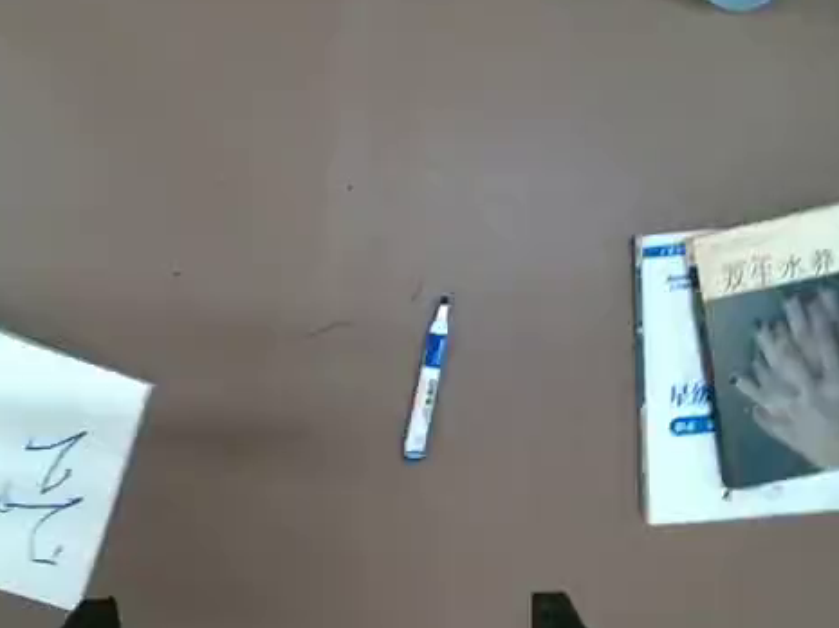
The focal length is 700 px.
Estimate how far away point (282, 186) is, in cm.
55.5
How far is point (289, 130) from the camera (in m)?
0.549
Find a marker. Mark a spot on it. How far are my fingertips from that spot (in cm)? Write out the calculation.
Where the fingertips would meet: pixel (332, 598), depth ≈ 15.6 cm
Marker: pixel (437, 332), depth ≈ 56.0 cm
Ahead = object depth − fingertip depth = 56.0 − 15.6 = 40.4 cm
Right of the fingertips ≈ 6.2 cm
Down from the fingertips ≈ -7.1 cm
Straight-line distance = √(ahead² + right² + down²) = √(40.4² + 6.2² + (-7.1)²) = 41.5 cm
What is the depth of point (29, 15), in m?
0.538
